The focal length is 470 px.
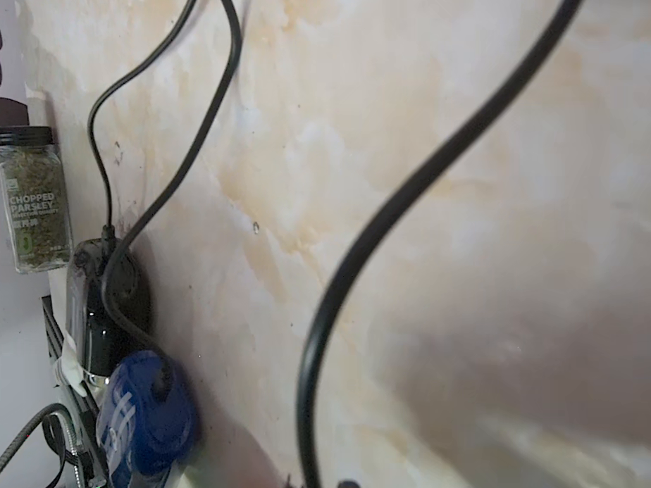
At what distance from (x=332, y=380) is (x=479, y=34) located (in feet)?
0.295

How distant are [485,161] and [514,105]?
0.010 meters

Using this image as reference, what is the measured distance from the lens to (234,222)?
166 millimetres

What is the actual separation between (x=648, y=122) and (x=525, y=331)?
3.7cm

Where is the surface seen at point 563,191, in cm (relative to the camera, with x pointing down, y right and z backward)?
(-0.8, 3.8, -7.7)

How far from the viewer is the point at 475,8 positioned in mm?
84

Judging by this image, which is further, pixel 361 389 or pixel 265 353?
pixel 265 353

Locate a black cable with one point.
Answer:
(396, 204)

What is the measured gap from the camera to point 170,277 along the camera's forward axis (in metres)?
0.222

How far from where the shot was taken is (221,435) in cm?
20.3

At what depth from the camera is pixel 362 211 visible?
114mm

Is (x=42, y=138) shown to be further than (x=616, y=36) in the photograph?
Yes

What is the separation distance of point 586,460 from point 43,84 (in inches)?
17.53

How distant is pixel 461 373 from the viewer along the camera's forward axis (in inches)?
3.86

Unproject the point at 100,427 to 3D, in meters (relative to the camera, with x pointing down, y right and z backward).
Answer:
(0.085, -0.112, -0.236)

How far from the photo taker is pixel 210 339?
0.650ft

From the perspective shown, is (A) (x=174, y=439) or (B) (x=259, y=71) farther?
(A) (x=174, y=439)

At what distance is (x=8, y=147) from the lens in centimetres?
35.7
